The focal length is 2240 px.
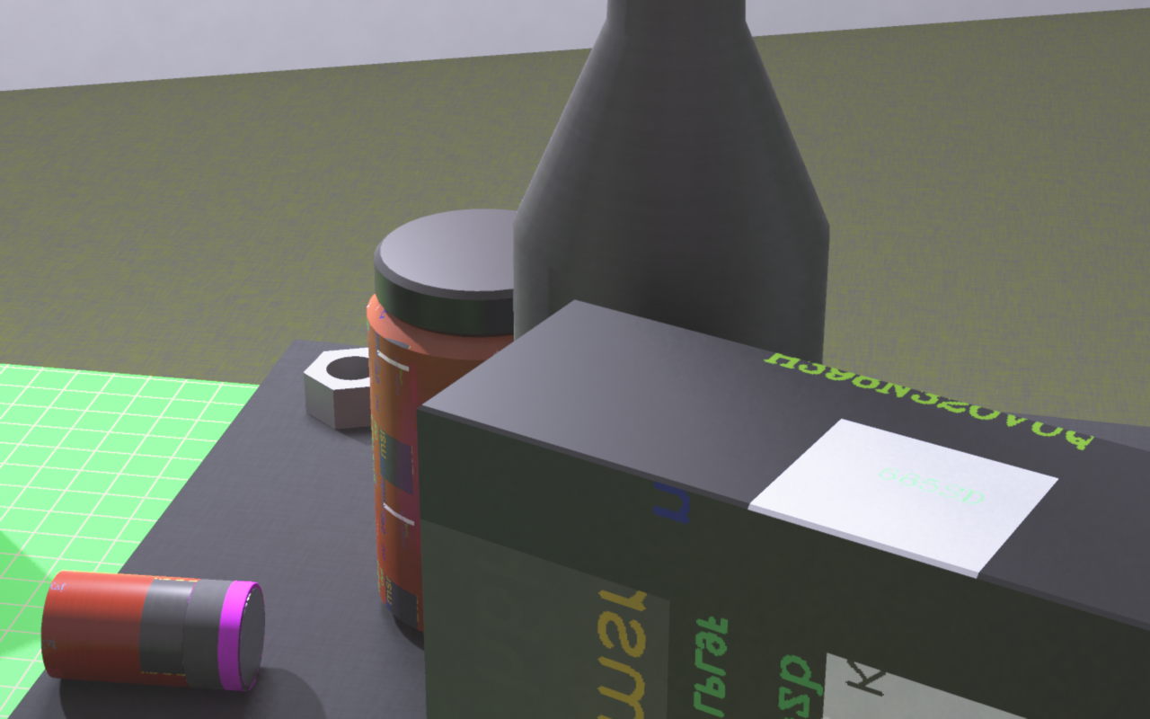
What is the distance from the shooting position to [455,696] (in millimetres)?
463

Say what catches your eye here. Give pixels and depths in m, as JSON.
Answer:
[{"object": "battery", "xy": [153, 630], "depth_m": 0.669}]

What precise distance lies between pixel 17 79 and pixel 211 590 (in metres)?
3.320

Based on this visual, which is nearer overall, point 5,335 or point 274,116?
point 5,335

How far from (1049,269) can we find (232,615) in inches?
104.24

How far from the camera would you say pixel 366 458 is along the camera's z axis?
0.816 m

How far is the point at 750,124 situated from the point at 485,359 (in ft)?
0.557

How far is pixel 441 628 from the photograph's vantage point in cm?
45.7

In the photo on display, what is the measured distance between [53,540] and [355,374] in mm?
142

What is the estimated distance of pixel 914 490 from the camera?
0.408 m

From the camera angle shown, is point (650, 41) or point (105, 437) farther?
point (105, 437)

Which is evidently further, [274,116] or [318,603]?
[274,116]

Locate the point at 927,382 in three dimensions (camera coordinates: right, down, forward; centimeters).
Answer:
(45.2, 2.9, 287.6)

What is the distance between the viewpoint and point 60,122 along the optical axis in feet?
12.158

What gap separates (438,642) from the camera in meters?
0.459

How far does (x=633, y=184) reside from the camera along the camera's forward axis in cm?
50.4

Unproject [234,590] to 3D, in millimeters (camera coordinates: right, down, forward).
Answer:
(-102, 70, 675)

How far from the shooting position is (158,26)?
12.645 ft
